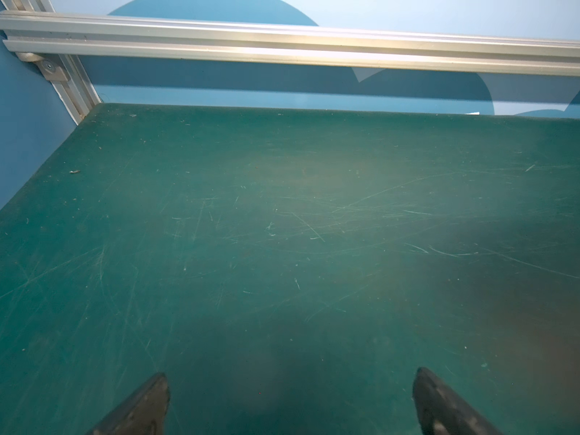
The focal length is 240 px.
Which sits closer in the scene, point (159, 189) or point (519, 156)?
point (159, 189)

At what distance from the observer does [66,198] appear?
0.241 meters

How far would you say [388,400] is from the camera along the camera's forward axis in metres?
0.138

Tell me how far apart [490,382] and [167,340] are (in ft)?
0.685

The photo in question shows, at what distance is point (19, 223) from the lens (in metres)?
0.220

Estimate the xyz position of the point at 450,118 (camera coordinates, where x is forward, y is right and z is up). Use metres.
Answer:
(0.359, 0.232, 0.132)

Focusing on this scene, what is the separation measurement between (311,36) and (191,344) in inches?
12.32

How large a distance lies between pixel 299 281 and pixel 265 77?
289 millimetres

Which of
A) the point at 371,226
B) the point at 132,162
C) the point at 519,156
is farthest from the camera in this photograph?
the point at 519,156

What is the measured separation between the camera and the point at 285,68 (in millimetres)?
344

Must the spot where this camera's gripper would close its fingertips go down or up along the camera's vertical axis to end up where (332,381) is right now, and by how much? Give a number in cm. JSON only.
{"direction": "down", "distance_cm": 3.8}

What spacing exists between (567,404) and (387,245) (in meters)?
0.137

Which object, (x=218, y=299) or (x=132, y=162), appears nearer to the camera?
(x=218, y=299)

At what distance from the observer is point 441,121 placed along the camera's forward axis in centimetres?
35.4

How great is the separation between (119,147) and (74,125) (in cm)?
15.9

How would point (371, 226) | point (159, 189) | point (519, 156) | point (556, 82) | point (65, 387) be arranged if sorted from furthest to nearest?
point (556, 82) → point (519, 156) → point (159, 189) → point (371, 226) → point (65, 387)

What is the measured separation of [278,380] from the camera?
14.3 centimetres

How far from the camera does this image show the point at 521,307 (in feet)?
0.590

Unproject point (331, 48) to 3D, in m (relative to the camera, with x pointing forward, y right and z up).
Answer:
(0.295, 0.048, 0.183)

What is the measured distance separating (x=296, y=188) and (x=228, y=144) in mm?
108

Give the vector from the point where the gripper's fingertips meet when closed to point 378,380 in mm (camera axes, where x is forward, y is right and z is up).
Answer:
(52, 54, -38)

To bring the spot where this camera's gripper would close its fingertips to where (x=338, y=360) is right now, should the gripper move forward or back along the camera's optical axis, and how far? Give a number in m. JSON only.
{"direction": "forward", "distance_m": 0.059}

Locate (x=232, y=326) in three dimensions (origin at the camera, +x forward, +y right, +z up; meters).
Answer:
(0.164, -0.040, -0.070)

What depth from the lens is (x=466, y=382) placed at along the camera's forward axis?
146 mm

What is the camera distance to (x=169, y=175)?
0.863ft

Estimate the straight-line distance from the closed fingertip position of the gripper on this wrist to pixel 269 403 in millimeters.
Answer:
63
